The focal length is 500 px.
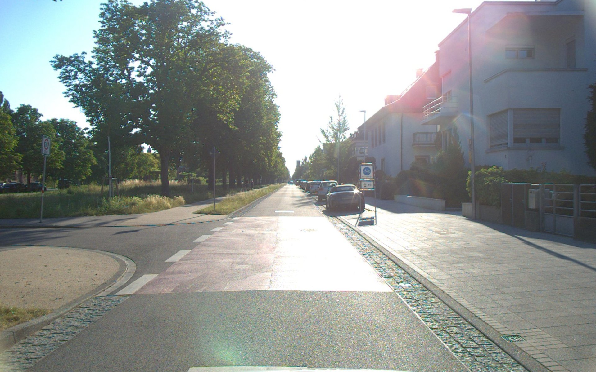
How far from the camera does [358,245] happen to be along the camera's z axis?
1239cm

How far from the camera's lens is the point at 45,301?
6.54 meters

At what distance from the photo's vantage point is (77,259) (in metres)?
10.2

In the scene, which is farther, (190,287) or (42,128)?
(42,128)

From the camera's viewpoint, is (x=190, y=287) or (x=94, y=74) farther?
(x=94, y=74)

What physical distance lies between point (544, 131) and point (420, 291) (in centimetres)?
1785

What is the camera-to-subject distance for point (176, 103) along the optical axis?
36022 millimetres

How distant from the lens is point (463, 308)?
6208 mm

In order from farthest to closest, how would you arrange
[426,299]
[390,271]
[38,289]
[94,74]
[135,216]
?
1. [94,74]
2. [135,216]
3. [390,271]
4. [38,289]
5. [426,299]

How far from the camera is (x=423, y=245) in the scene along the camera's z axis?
1156 cm

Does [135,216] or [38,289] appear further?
[135,216]

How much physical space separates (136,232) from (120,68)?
19272 mm

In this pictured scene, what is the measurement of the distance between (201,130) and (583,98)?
36038 millimetres

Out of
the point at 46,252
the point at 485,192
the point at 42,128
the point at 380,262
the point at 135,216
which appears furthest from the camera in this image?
the point at 42,128

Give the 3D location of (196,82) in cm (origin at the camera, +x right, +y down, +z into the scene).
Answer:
(-699, -629, 3277)

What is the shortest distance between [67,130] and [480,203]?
2769 inches

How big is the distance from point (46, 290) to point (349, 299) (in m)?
4.33

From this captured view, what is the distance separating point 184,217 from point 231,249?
10880 mm

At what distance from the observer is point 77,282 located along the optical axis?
7.86 meters

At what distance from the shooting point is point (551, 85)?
22099mm

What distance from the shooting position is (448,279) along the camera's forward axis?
310 inches

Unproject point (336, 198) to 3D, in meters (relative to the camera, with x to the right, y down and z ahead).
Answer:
(1.74, 0.77, 25.80)

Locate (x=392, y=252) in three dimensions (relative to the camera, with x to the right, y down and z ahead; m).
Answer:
(1.97, 1.46, 11.00)
